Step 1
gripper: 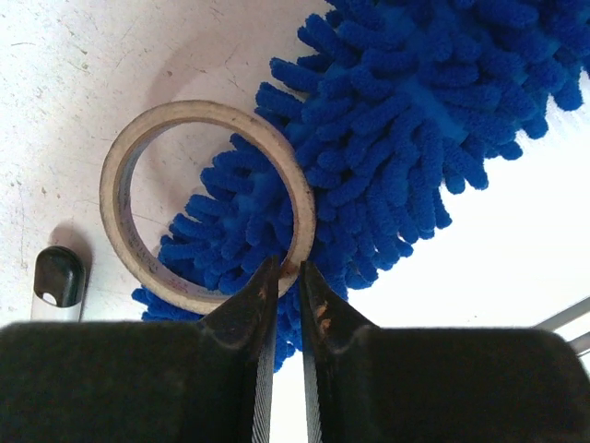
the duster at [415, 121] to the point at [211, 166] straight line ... 0.099 m.
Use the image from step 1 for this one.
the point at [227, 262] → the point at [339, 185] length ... 0.059 m.
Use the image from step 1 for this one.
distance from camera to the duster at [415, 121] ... 0.128 m.
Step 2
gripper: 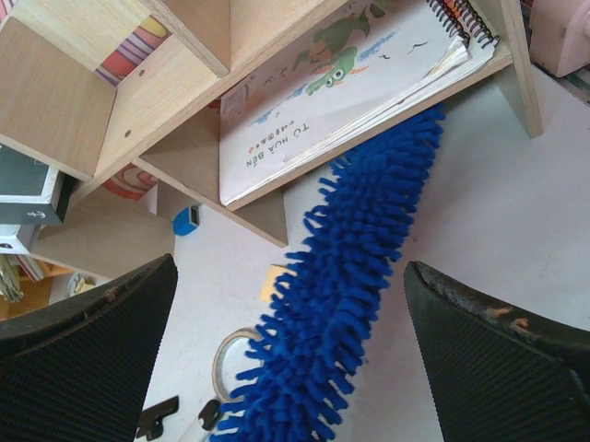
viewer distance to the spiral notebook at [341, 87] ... 0.363 m.
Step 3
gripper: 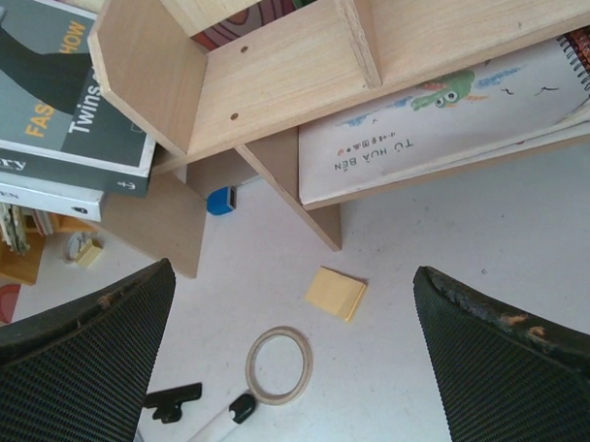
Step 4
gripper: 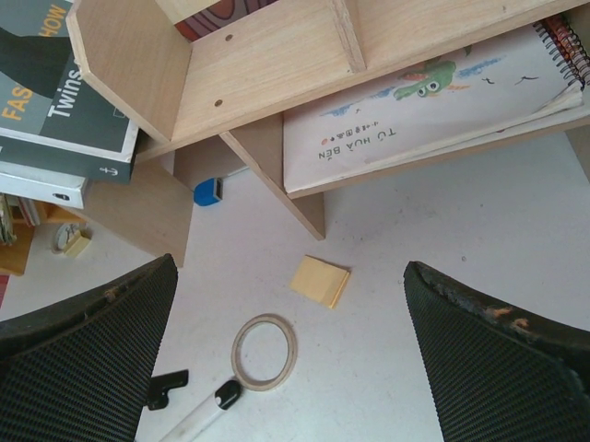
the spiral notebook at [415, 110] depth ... 0.369 m.
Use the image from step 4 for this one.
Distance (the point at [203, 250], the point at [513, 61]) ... 0.485 m.
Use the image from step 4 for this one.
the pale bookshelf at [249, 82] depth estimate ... 0.326 m.
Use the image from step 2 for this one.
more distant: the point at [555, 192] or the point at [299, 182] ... The point at [299, 182].
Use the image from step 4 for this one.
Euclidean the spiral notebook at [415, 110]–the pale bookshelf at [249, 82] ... 0.169 m.
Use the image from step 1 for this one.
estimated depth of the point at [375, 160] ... 0.131 m.
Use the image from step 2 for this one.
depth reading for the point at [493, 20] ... 0.289 m.
